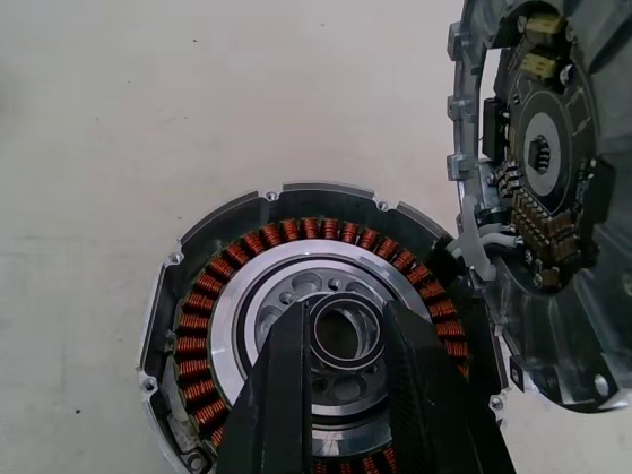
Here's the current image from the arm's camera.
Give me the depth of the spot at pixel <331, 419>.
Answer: Roughly 9.6 cm.
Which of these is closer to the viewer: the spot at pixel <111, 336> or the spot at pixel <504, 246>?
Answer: The spot at pixel <504, 246>.
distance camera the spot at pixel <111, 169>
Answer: Roughly 15.7 cm.
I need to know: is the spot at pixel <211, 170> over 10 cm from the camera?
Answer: Yes.
